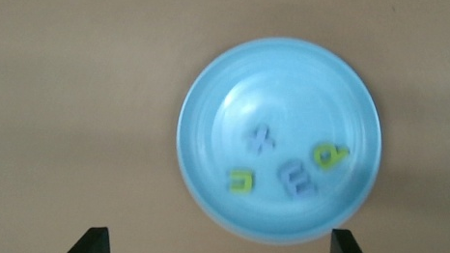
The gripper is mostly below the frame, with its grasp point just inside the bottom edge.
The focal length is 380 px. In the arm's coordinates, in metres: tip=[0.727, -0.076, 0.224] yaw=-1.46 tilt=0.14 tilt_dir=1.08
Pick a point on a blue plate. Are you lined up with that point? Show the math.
Blue plate: pixel (277, 137)
Going straight down, the gripper lands at: (260, 165)
Error right in the image ≈ 0.018 m
Error up in the image ≈ 0.029 m
Image right, in the arm's axes = (cos(yaw), sin(yaw)) = (cos(-1.46), sin(-1.46)) = (0.111, -0.994)
Image up, in the arm's axes = (-sin(yaw), cos(yaw)) = (0.994, 0.111)
Move = error right × image right + error up × image up = 0.018 × (0.111, -0.994) + 0.029 × (0.994, 0.111) = (0.031, -0.015) m
Goal = tip + move = (0.727, -0.076) + (0.031, -0.015) = (0.758, -0.091) m
Distance to move = √(0.031² + (-0.015)²) = 0.034 m
Lined up (within 0.02 m)? 0.034 ≥ 0.02, so no
